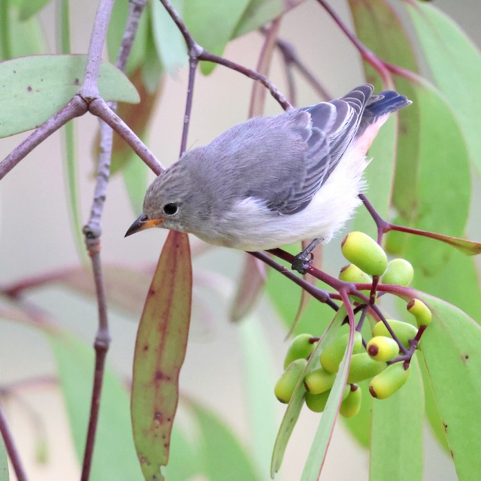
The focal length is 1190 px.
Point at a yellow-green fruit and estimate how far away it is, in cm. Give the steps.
Position in the image: (365, 253)
Opposite edges: (345, 236), (383, 269)
Apparent size = sqrt((383 - 345)^2 + (269 - 236)^2) = 50 px
Physical size ≈ 1.4 cm
Depth = focal length * physical size / apparent size = 1190 * 1.4 / 50 = 33.3 cm
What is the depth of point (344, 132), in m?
0.438
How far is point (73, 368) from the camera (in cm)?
45.8
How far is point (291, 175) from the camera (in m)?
0.426
